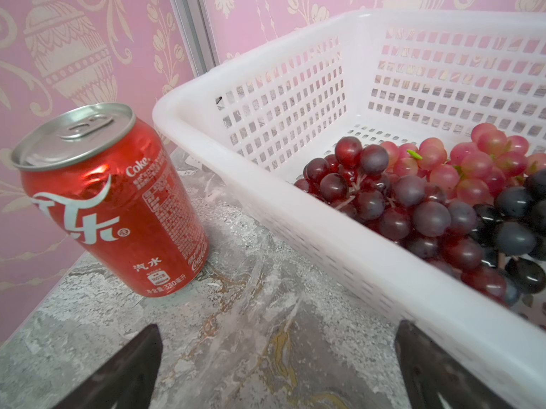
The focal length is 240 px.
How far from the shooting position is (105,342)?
0.168 meters

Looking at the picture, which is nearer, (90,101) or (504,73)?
(504,73)

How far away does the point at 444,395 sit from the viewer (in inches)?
2.71

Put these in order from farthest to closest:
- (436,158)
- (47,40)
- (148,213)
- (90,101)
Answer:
(90,101) > (47,40) > (436,158) > (148,213)

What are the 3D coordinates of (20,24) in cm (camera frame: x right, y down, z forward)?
(-21.3, -14.3, 20.4)

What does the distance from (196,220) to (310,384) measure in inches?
4.74

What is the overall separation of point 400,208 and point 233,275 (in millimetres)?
126

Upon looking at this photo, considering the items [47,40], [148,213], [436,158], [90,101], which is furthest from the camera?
[90,101]

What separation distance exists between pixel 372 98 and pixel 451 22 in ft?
0.299

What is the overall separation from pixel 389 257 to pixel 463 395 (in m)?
0.037

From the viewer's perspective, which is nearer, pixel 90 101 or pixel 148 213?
pixel 148 213

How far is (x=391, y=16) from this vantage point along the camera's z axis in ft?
0.782

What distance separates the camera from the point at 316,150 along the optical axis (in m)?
0.268

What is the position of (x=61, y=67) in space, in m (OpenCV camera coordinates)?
(-0.206, -0.125, 0.235)

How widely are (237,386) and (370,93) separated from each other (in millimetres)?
296

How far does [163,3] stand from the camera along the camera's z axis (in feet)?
1.103

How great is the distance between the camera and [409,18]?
0.751 feet

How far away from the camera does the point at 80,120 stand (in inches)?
4.92

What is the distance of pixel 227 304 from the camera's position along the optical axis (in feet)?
0.570

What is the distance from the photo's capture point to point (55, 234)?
0.251m

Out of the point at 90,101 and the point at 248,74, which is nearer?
the point at 248,74

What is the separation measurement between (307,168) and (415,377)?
0.132 m

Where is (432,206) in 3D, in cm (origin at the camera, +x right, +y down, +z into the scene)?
(9.0, 0.1, 13.2)
